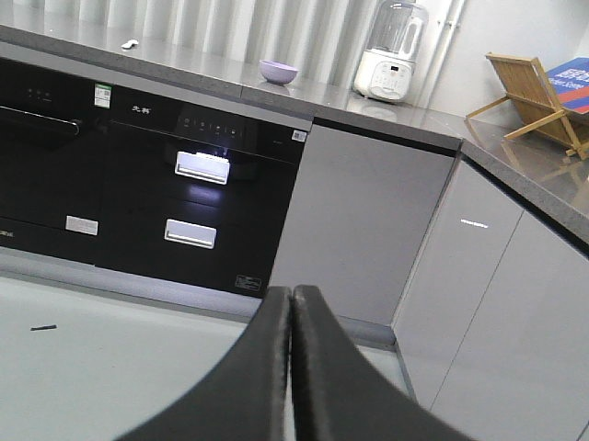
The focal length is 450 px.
The z-distance from the camera to the surface at 472,321 is 113 centimetres.
Weighing the surface at 402,303 against the surface at 223,102 for camera distance, the nearer is the surface at 223,102.
Along the camera's viewing axis, the surface at 174,28 is 191 centimetres out.
The scene depth at the surface at 106,118 is 140 centimetres.
Straight-line distance, the surface at 223,102 to the surface at 402,303: 91 centimetres.
In the real scene, the surface at 174,28 and the surface at 155,215 are separated by 87 centimetres, point to point.
The surface at 502,342 lies at roughly 99 centimetres from the camera.
Looking through the camera, the surface at 155,215 is about 153 centimetres away.
